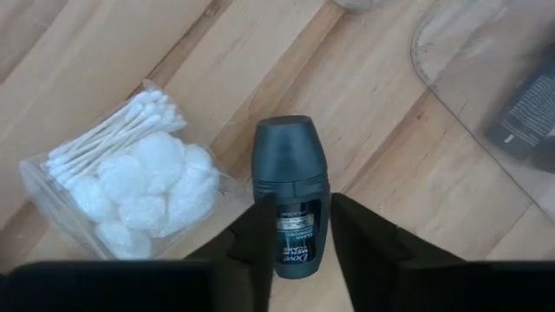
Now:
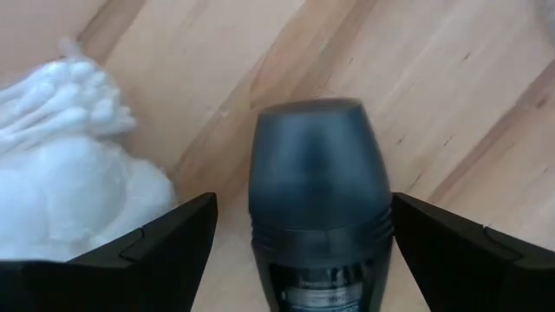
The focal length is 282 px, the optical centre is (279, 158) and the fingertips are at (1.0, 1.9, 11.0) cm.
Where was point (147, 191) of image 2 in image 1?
[197, 161]
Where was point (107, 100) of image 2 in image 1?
[170, 110]
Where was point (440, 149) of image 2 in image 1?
[363, 144]
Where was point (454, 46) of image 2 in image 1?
[367, 83]
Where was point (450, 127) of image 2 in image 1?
[368, 130]
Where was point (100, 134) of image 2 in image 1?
[168, 130]
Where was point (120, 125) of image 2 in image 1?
[178, 124]
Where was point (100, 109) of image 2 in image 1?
[167, 116]
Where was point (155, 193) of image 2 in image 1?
[202, 162]
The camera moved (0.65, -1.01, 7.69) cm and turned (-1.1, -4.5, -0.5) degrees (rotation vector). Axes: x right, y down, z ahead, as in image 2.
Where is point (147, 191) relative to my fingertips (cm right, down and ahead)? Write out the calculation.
Same point in image 1: (197, 161)
Lens distortion: small
Without the rotation = (197, 161) rotated by (1.1, 4.5, 0.5) degrees = (221, 155)
Parallax in x = 221 - 147 = 74 px
Pixels from centre = 221 - 279 = -58 px
Depth = (focal length * move right - pixels from centre * move ahead) / parallax = (282 * 0.65 - (-58) * 7.69) / 74 = (183.3 - (-446.02)) / 74 = 629.32 / 74 = 8.5 cm
Right of the camera = (x - centre x) * depth / focal length = (147 - 279) * 8.5 / 282 = -4.0 cm
Down from the camera = (y - centre y) * depth / focal length = (191 - 158) * 8.5 / 282 = 1.0 cm
From the fingertips = (right, down, depth) - fingertips = (-4.0, 1.0, 8.5) - (1.0, 1.9, 11.0) = (-5.0, -0.9, -2.5) cm
If I closed now, would that point be between the fingertips? no
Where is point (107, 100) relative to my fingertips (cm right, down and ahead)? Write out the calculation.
Same point in image 1: (170, 110)
Lens distortion: small
Without the rotation = (170, 110) rotated by (1.1, 4.5, 0.5) degrees = (195, 105)
Parallax in x = 195 - 107 = 88 px
Pixels from centre = 195 - 279 = -84 px
Depth = (focal length * move right - pixels from centre * move ahead) / parallax = (282 * 0.65 - (-84) * 7.69) / 88 = (183.3 - (-645.96)) / 88 = 829.26 / 88 = 9.4 cm
Right of the camera = (x - centre x) * depth / focal length = (107 - 279) * 9.4 / 282 = -5.7 cm
Down from the camera = (y - centre y) * depth / focal length = (100 - 158) * 9.4 / 282 = -1.9 cm
From the fingertips = (right, down, depth) - fingertips = (-5.7, -1.9, 9.4) - (1.0, 1.9, 11.0) = (-6.7, -3.8, -1.6) cm
If I closed now, would that point be between the fingertips? no
